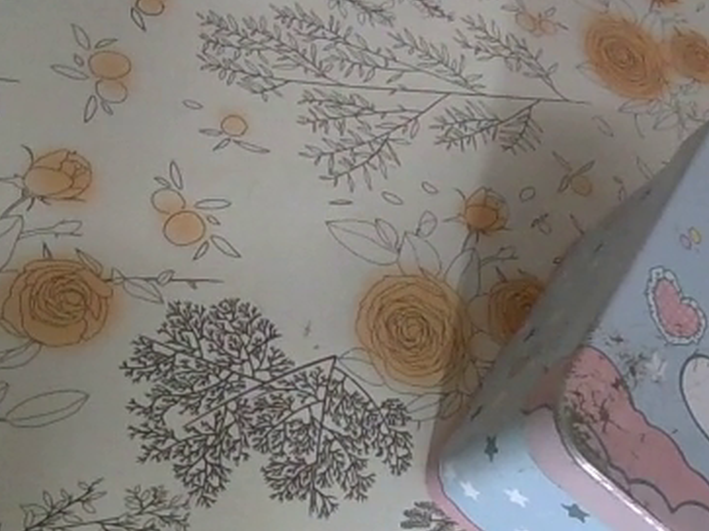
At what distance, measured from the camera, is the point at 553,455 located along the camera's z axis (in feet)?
0.522

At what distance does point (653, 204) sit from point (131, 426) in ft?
0.501

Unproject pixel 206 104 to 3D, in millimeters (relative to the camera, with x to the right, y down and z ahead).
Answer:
(-48, -52, 254)

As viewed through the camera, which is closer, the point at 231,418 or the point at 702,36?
the point at 231,418

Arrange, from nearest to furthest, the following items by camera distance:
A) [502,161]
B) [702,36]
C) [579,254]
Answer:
[579,254] → [502,161] → [702,36]

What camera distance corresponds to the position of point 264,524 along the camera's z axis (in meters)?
0.200

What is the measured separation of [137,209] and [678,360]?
0.508ft

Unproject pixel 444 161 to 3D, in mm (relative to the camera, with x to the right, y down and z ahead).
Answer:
(32, -37, 276)

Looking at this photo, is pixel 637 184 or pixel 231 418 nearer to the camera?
pixel 231 418

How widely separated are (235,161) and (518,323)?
10.8cm

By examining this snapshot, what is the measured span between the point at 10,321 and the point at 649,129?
0.254 meters

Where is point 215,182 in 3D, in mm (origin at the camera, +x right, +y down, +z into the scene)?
(-43, -26, 242)

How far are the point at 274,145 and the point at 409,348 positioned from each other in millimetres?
81

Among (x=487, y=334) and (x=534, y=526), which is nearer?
(x=534, y=526)

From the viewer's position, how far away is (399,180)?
0.266 meters

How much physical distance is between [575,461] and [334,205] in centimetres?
12.6

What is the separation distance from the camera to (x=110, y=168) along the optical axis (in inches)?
9.15

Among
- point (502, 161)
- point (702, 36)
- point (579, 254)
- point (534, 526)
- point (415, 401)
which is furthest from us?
point (702, 36)

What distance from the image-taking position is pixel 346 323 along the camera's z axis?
0.771 feet

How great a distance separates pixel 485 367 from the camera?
0.801 feet

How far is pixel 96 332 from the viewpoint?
20.9cm

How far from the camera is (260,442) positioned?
210mm

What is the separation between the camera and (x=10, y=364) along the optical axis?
19.8 centimetres
